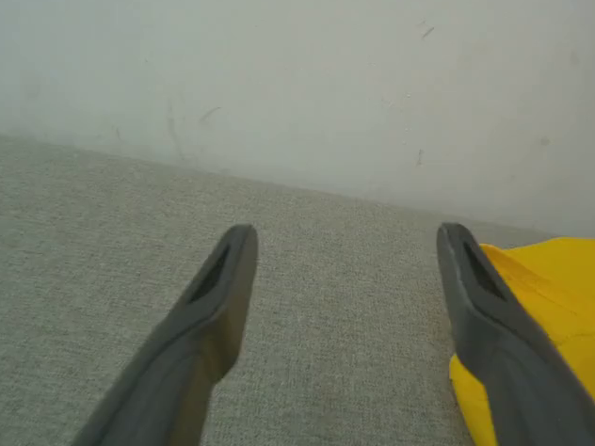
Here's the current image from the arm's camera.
I'm trying to tell which is farther from the camera, the point at [44, 292] or the point at [489, 362]. the point at [44, 292]
depth check: the point at [497, 390] vs the point at [288, 310], which is farther the point at [288, 310]
What's the camera's distance to the point at [234, 117]? Round it. 48 cm
Compute the norm of the vector from the point at [288, 310] to the point at [112, 358]. Round it. 8 cm
Please tell me the depth of the point at [112, 358] as seen from the camera. Round it. 21 cm
depth from camera for the point at [157, 362]
Round it. 7 cm
Kindly provide the distance between the point at [44, 292] and the point at [497, 390]. Round it. 22 cm
